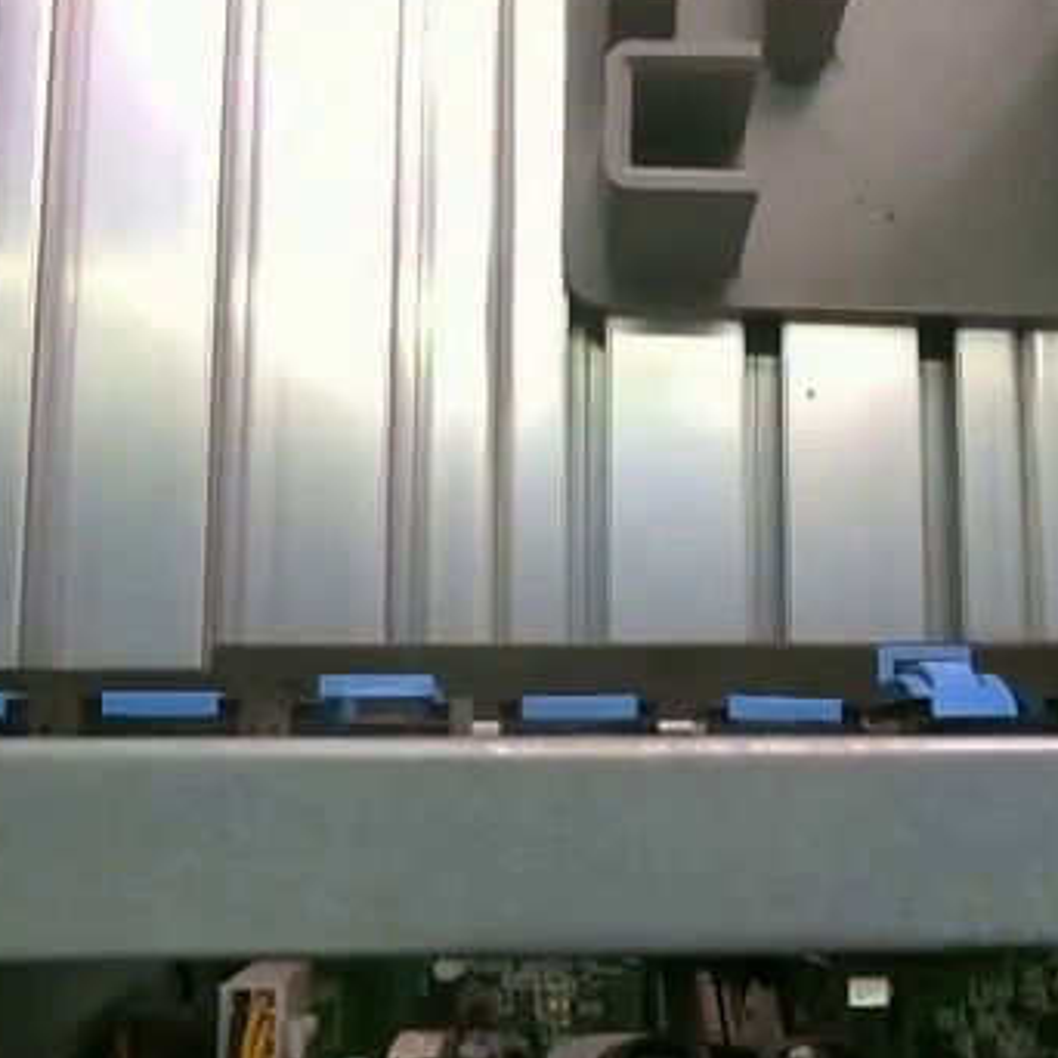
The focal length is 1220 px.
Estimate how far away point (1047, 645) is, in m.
0.256
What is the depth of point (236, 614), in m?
0.265
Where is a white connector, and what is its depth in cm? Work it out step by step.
Pixel: (264, 1037)
Opposite edges: (218, 1036), (313, 1036)
Size in the image = 313 - 218 = 95 px
True size ≈ 1.8 cm
Depth = focal length * true size / size in the image = 1220 * 1.8 / 95 = 23.1 cm
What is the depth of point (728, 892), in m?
0.095
